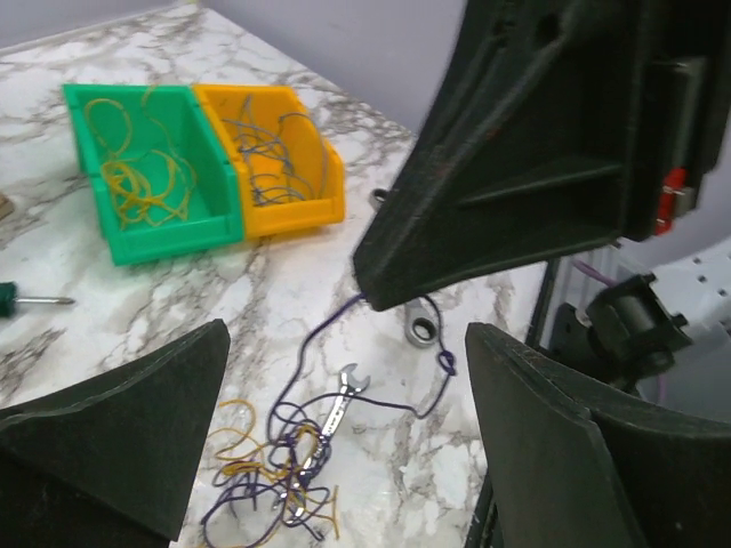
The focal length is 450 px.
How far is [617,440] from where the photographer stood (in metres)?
0.06

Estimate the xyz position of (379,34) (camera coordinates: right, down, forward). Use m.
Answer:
(0.017, -0.377, 0.684)

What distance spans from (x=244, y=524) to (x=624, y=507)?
328mm

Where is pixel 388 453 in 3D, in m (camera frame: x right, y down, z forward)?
(0.018, 0.155, 0.396)

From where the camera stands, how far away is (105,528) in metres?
0.08

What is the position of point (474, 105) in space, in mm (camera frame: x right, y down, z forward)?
(28, -46, 119)

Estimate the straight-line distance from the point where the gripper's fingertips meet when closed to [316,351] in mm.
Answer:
292

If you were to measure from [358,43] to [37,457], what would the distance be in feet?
2.49

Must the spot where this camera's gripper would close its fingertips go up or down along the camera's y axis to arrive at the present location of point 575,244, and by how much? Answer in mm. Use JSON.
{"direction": "up", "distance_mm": 29}

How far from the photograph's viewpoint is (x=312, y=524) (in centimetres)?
34.2

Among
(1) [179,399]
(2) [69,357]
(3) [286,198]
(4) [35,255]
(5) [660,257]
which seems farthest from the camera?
(5) [660,257]

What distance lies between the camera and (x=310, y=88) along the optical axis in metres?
0.70

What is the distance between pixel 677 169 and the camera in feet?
0.40

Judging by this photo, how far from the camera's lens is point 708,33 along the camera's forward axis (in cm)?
11.1

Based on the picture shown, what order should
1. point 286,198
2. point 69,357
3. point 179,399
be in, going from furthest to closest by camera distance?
point 286,198, point 69,357, point 179,399

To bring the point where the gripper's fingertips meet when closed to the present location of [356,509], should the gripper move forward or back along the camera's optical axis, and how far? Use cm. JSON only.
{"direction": "forward", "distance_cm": 21.0}

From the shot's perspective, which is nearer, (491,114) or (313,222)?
(491,114)

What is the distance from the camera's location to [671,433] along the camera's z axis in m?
0.05

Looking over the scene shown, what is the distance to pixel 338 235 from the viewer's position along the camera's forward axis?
534mm

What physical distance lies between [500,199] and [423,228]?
26mm

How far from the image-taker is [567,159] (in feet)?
0.44

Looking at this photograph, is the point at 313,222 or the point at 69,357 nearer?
the point at 69,357

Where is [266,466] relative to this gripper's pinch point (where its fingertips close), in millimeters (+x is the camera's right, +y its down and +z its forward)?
(-75, 131, 206)

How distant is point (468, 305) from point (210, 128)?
34.7cm

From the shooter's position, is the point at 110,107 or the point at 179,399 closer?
the point at 179,399

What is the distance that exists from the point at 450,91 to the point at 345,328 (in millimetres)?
350

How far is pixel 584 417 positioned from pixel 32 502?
0.08m
